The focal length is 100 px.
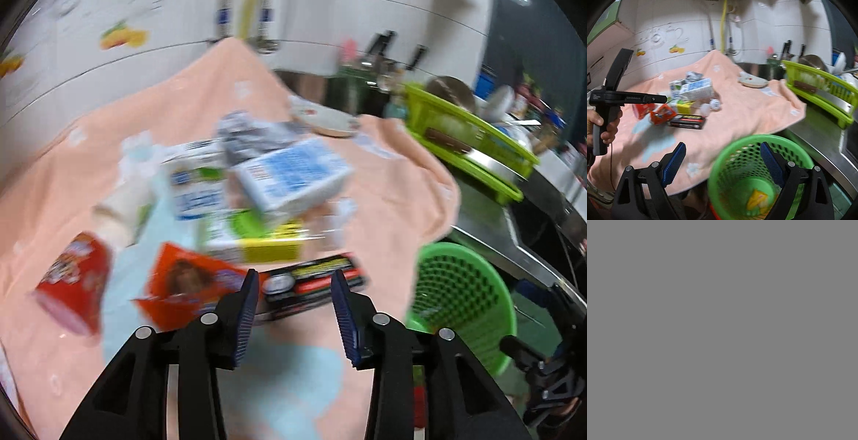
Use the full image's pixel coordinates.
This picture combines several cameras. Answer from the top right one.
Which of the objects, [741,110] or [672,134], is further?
[741,110]

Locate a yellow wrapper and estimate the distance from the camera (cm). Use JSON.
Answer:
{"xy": [758, 201], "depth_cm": 28.8}

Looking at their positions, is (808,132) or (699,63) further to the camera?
(699,63)

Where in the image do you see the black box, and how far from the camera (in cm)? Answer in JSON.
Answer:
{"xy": [687, 122], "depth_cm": 28.5}

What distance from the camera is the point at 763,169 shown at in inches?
13.80

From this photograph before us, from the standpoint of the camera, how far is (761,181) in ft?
1.21

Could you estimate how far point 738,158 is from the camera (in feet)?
0.99

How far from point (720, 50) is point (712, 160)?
2.269ft

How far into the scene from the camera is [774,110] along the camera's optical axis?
13.08 inches

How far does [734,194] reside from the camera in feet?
1.11

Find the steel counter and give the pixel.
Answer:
[824,143]

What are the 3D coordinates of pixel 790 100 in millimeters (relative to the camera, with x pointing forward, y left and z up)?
(366, -289, 62)

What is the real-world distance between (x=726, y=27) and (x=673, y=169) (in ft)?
2.68

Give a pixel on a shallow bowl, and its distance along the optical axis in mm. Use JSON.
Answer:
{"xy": [753, 81], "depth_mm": 621}

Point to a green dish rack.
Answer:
(824, 87)

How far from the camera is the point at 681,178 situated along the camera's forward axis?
0.706ft

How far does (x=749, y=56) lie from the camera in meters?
0.69

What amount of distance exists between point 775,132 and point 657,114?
383 millimetres

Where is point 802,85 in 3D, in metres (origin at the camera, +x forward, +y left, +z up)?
(0.328, -0.336, 0.125)

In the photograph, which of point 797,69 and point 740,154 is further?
point 797,69

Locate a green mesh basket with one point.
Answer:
[739, 152]

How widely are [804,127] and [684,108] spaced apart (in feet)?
1.30

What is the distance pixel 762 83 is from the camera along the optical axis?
1.908 ft
